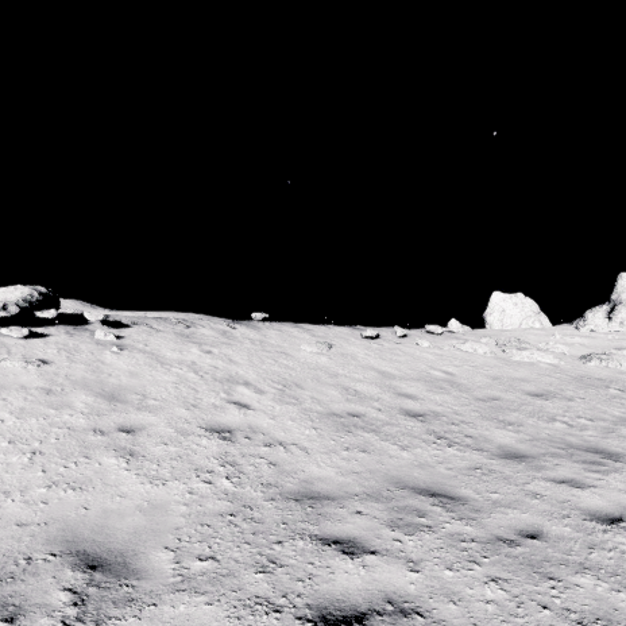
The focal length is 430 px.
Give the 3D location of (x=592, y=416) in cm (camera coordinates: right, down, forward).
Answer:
(675, 253, 971)

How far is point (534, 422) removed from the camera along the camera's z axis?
9.22m

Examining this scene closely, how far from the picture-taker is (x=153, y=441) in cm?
665

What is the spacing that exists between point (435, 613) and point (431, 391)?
23.8 ft

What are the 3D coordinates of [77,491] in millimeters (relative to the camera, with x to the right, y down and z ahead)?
(-2780, 2165, 5345)

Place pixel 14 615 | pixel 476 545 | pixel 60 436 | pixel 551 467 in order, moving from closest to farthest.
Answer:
pixel 14 615, pixel 476 545, pixel 60 436, pixel 551 467

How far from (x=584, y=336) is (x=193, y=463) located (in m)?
17.2

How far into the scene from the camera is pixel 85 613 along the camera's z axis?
139 inches

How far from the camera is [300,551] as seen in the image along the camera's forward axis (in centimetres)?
442

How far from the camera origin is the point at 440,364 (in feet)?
42.4

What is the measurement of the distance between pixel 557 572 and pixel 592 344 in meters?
14.6

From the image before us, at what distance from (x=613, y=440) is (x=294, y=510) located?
7.12 m

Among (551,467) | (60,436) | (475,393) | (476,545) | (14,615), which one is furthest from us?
(475,393)

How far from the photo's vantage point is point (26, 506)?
16.4 ft

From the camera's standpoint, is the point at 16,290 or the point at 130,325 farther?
the point at 130,325

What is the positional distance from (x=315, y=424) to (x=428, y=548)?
3647 millimetres

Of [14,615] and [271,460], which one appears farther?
[271,460]

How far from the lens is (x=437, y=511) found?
17.7ft

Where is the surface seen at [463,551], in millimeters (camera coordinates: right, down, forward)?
(1667, 2652, 4523)

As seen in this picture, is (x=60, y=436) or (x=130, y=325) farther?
(x=130, y=325)

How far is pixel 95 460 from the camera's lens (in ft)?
19.7

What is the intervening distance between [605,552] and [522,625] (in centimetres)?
193

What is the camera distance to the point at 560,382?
11830mm
